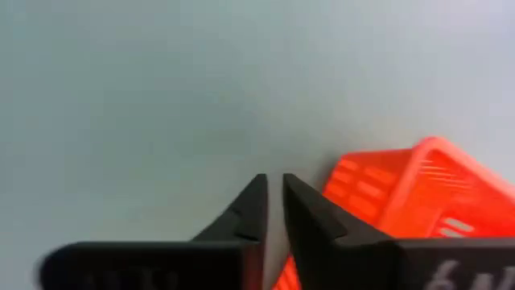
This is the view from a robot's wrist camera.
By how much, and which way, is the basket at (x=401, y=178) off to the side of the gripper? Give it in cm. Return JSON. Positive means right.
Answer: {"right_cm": 4.5}
